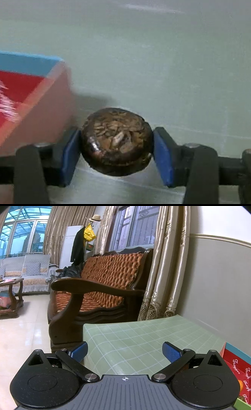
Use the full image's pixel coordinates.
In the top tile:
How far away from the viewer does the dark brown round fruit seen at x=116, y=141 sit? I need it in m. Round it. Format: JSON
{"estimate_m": 0.11}
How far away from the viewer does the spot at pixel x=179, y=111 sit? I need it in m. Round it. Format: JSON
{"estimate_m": 0.25}
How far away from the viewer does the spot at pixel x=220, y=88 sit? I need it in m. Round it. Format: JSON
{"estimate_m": 0.27}
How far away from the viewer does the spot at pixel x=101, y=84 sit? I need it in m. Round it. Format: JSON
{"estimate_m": 0.29}
